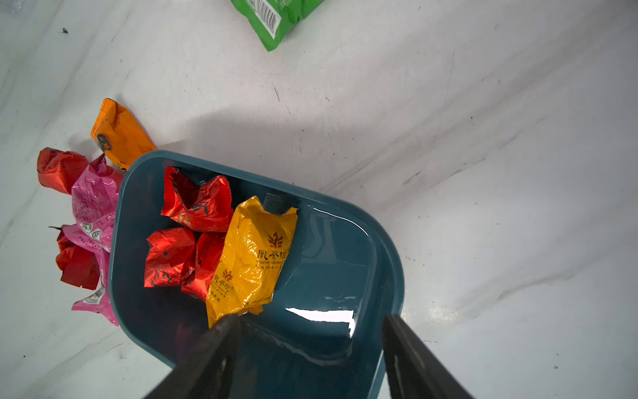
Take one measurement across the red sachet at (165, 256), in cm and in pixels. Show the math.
Actual span ≈ 4.6 cm
Edge pixels: (147, 256), (194, 258)
Span in the image = √((194 - 147)² + (258 - 256)²) = 47 px
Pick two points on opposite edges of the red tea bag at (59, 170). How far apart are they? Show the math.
Actual span ≈ 4.5 cm
Edge pixels: (53, 188), (66, 151)
Span in the image = √((66 - 53)² + (188 - 151)²) = 39 px
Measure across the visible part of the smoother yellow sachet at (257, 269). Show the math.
Actual span ≈ 5.1 cm
Edge pixels: (221, 257), (278, 276)
Span in the image = √((278 - 221)² + (276 - 257)²) = 60 px
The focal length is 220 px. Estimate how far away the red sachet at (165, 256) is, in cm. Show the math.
Distance from the camera = focal length · actual span / span in the image = 220 · 4.6 / 47 = 21.5 cm
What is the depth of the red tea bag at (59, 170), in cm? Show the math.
Distance from the camera = focal length · actual span / span in the image = 220 · 4.5 / 39 = 25.4 cm
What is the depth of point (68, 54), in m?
0.31
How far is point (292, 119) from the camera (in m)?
0.21
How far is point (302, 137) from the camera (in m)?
0.21
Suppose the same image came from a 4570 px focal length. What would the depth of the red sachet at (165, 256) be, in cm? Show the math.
Distance from the camera = focal length · actual span / span in the image = 4570 · 4.6 / 47 = 447.3 cm
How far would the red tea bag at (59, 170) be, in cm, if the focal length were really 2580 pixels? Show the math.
Distance from the camera = focal length · actual span / span in the image = 2580 · 4.5 / 39 = 297.7 cm
